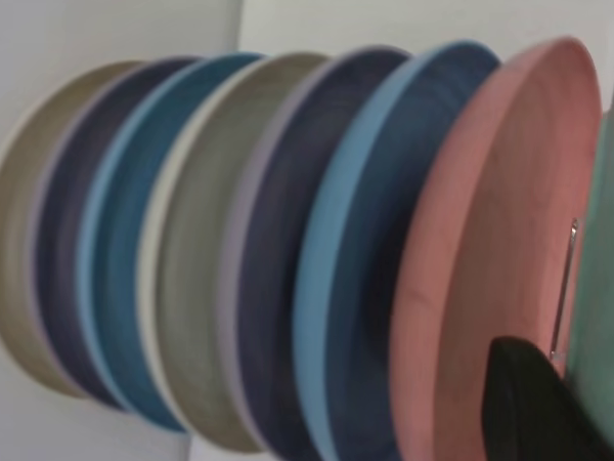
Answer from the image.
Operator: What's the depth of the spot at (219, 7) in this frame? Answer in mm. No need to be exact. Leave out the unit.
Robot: 527
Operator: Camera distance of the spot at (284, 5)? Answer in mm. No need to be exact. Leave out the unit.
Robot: 487
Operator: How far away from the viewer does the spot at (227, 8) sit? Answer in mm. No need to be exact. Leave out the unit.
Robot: 524
